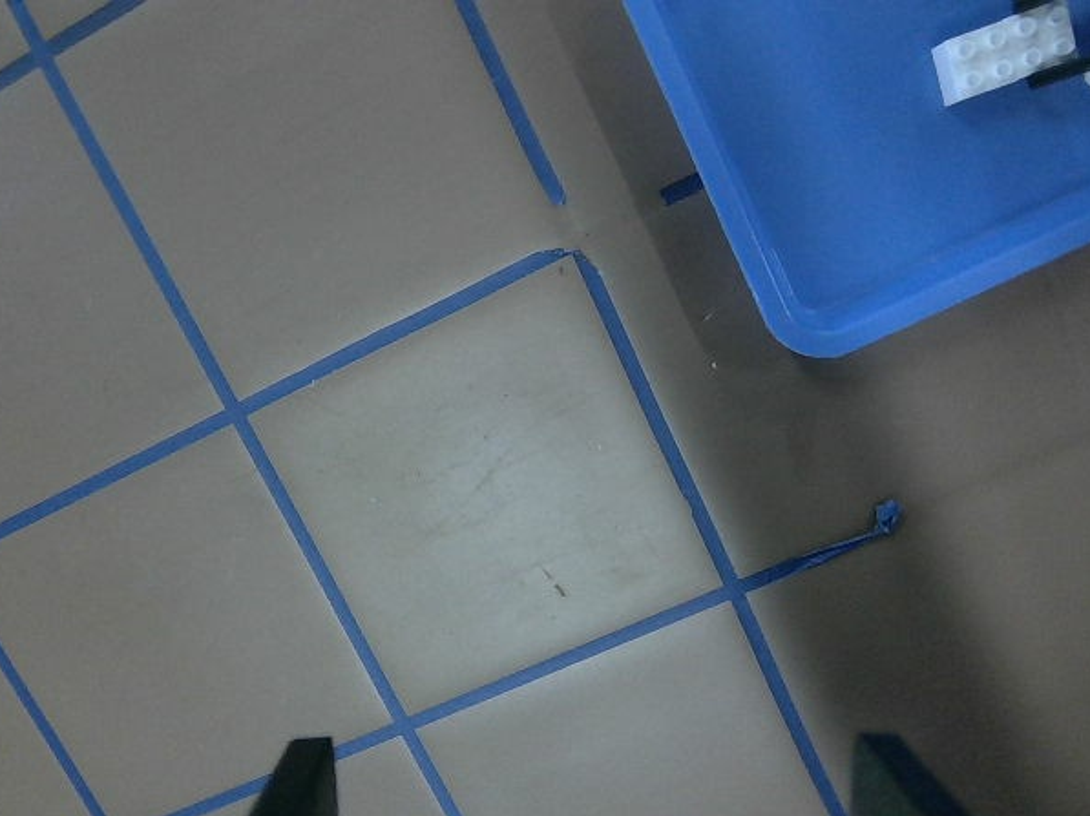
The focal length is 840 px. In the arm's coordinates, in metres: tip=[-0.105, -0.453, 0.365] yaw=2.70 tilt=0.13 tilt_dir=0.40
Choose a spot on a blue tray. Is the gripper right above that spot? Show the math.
Blue tray: pixel (875, 205)
Spot straight below the gripper: (604, 412)
Offset right in the picture ~ 0.154 m
Offset up in the picture ~ 0.123 m
Picture right, in the arm's axes = (cos(yaw), sin(yaw)) = (cos(2.70), sin(2.70)) = (-0.904, 0.427)
Picture up, in the arm's axes = (-sin(yaw), cos(yaw)) = (-0.427, -0.904)
Move = offset right * picture right + offset up * picture up = 0.154 * (-0.904, 0.427) + 0.123 * (-0.427, -0.904) = (-0.192, -0.045) m
New position = tip + move = (-0.105, -0.453) + (-0.192, -0.045) = (-0.297, -0.498) m
Length of the move = sqrt((-0.192)**2 + (-0.045)**2) = 0.197 m
Lined up (within 0.02 m)? 0.197 >= 0.02, so no
